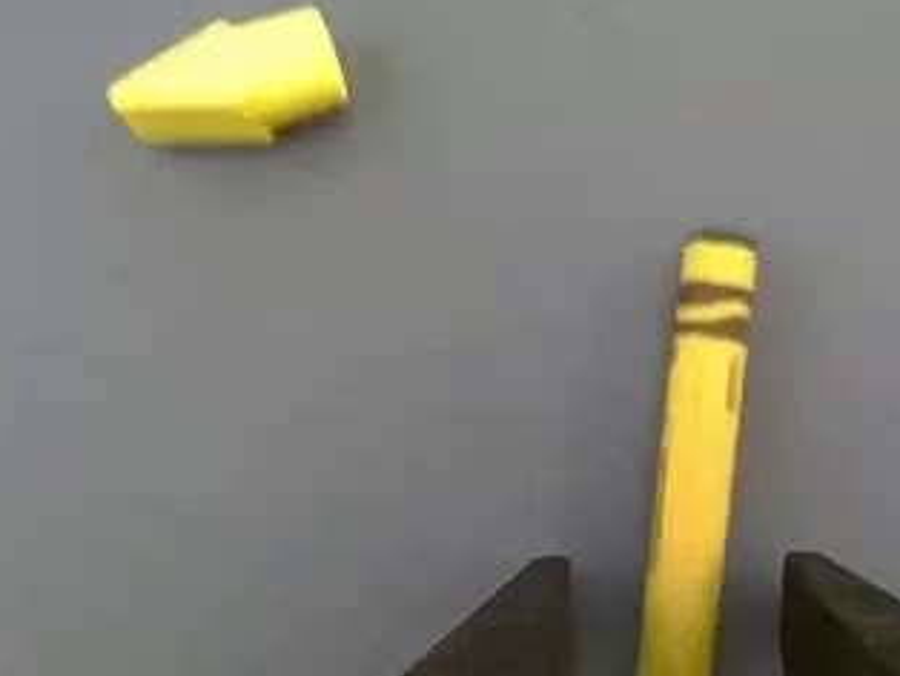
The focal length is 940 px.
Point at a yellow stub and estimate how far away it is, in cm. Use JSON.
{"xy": [230, 78], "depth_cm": 10.4}
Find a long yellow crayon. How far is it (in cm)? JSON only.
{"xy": [700, 431], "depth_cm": 10.7}
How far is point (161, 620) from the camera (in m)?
0.11
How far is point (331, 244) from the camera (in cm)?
11.1
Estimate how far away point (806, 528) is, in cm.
11.3
